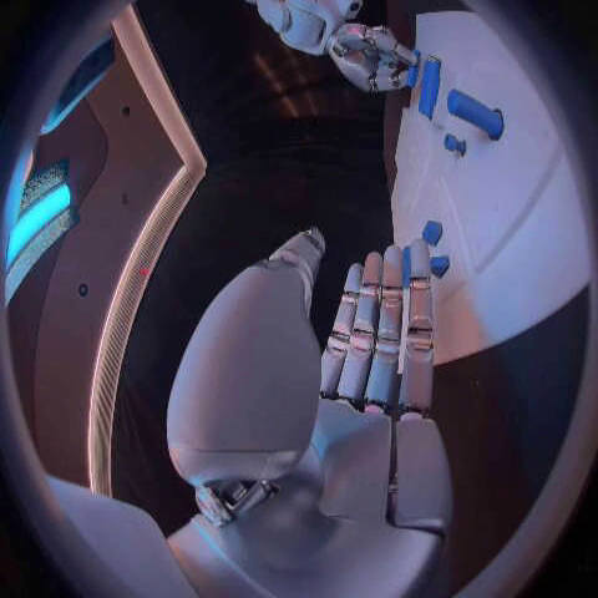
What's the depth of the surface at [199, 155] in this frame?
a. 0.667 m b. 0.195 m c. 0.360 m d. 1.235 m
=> d
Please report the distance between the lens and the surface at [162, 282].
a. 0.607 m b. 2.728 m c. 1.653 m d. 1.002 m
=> d
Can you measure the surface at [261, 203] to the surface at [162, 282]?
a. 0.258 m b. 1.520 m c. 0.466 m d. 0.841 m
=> d
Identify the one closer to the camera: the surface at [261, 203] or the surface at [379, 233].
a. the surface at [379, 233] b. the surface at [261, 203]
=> a
